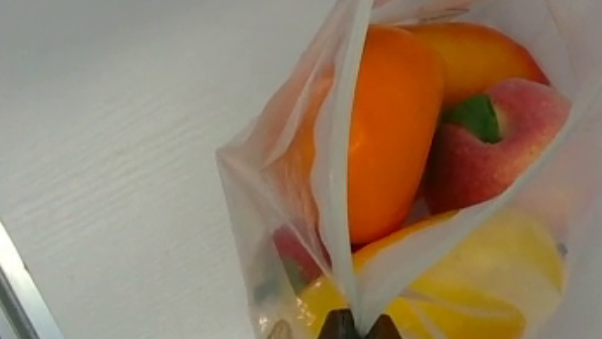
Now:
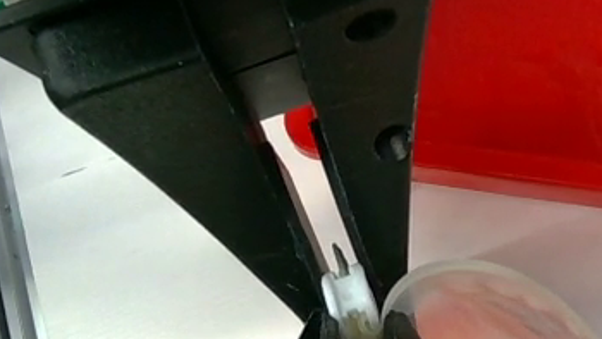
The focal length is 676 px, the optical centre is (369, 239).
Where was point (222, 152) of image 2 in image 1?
moved
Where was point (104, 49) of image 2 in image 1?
moved
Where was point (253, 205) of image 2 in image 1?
moved
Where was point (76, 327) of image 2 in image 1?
out of view
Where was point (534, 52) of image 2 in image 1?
out of view
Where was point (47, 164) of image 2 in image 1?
out of view
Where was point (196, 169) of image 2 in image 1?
moved
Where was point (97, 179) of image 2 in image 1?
out of view
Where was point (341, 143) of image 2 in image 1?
moved
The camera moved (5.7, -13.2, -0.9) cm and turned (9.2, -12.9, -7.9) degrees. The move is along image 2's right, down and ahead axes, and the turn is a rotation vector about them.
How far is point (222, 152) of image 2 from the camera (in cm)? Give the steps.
Same point in image 1: it moved, so can't triangulate
Depth by eye ≈ 11.0 cm
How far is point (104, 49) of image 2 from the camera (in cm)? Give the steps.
Same point in image 1: it moved, so can't triangulate
Depth by eye ≈ 8.8 cm
